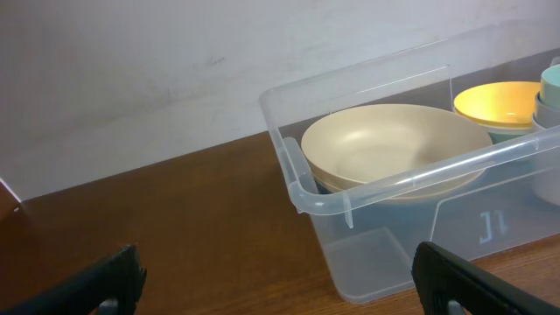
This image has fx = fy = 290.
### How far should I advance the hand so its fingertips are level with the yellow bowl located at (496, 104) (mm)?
about 314 mm

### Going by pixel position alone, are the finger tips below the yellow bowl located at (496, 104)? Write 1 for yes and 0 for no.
1

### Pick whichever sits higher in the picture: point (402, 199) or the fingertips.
point (402, 199)

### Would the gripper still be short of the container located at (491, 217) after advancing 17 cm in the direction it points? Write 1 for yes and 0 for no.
0

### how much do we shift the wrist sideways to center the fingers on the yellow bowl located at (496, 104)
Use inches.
right 12 in

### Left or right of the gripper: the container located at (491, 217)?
right

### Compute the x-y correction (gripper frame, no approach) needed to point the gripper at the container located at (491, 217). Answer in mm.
right 168 mm; down 68 mm

